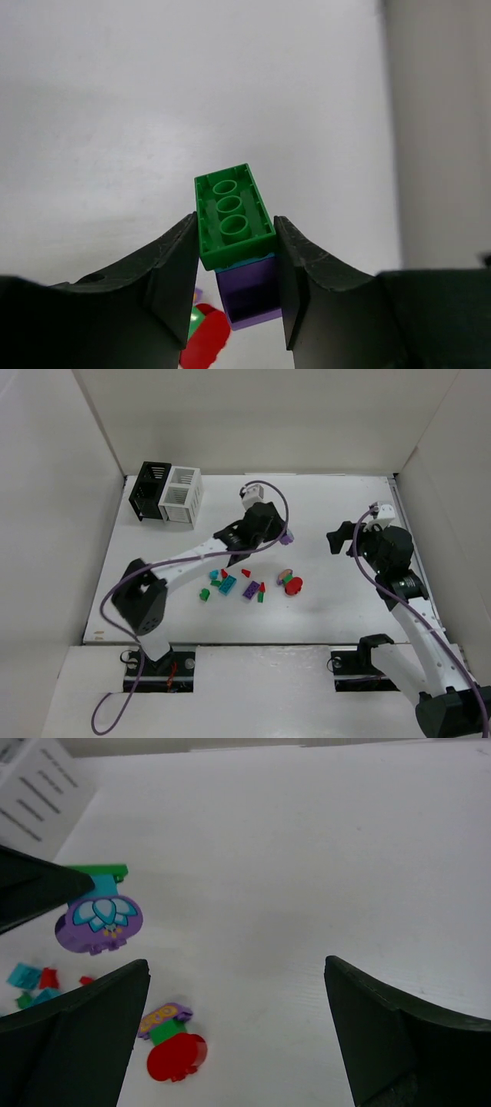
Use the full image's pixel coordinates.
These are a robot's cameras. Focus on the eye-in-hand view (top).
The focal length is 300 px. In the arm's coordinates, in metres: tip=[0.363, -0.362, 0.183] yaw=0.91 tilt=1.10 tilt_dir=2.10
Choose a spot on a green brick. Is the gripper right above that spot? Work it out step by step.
Green brick: pixel (233, 218)
Spot straight below the gripper: (235, 221)
Error right in the picture ≈ -0.011 m
Error up in the picture ≈ 0.001 m
Picture right, in the arm's axes = (cos(yaw), sin(yaw)) = (cos(0.91), sin(0.91)) = (0.614, 0.790)
Picture up, in the arm's axes = (-sin(yaw), cos(yaw)) = (-0.790, 0.614)
Move = error right × picture right + error up × picture up = -0.011 × (0.614, 0.790) + 0.001 × (-0.790, 0.614) = (-0.008, -0.008) m
New position = tip + move = (0.363, -0.362) + (-0.008, -0.008) = (0.355, -0.370) m
Length of the move = √((-0.008)² + (-0.008)²) = 0.011 m
Lined up (within 0.02 m)? 0.011 < 0.02, so yes
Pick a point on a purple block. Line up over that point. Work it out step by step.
Purple block: pixel (249, 296)
Spot straight below the gripper: (235, 221)
Error right in the picture ≈ -0.004 m
Error up in the picture ≈ -0.032 m
Picture right, in the arm's axes = (cos(yaw), sin(yaw)) = (cos(0.91), sin(0.91)) = (0.614, 0.790)
Picture up, in the arm's axes = (-sin(yaw), cos(yaw)) = (-0.790, 0.614)
Move = error right × picture right + error up × picture up = -0.004 × (0.614, 0.790) + (-0.032) × (-0.790, 0.614) = (0.023, -0.023) m
New position = tip + move = (0.363, -0.362) + (0.023, -0.023) = (0.386, -0.385) m
Length of the move = √(0.023² + (-0.023)²) = 0.033 m
Already lined up (within 0.02 m)? 0.033 ≥ 0.02, so no
